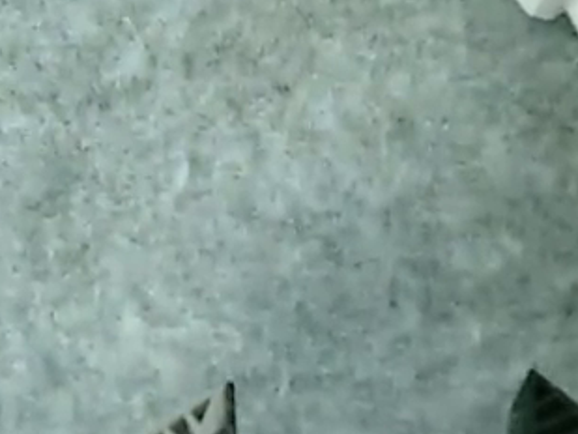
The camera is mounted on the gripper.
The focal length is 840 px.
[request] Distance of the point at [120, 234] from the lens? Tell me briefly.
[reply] The camera depth at the point at [120, 234] is 14.9 centimeters.
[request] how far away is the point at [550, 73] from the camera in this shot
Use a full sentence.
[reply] In this image, the depth of the point at [550, 73] is roughly 14.2 centimeters.
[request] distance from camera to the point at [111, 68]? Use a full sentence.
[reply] In this image, the depth of the point at [111, 68] is roughly 15.3 centimeters.
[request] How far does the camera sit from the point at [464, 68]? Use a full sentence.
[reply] The distance between the camera and the point at [464, 68] comes out to 14.4 centimeters.
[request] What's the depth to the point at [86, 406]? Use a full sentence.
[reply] Relative to the camera, the point at [86, 406] sits at a depth of 14.7 centimeters.
